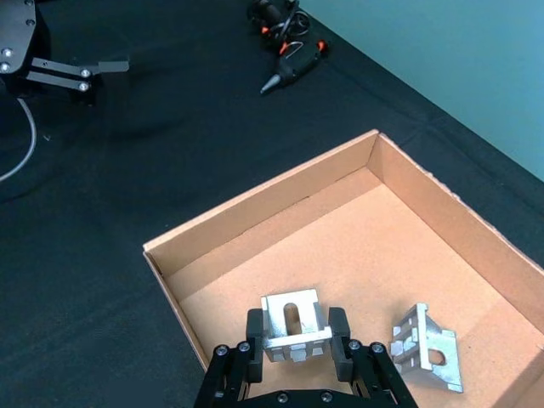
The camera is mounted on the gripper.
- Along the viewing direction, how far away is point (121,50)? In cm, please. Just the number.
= 39
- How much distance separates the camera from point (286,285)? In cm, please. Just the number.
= 24
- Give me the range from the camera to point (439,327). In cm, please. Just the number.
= 21
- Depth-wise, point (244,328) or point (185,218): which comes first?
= point (244,328)
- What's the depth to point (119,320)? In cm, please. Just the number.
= 22
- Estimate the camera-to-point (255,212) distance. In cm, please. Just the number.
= 25
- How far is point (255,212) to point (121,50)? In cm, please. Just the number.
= 29
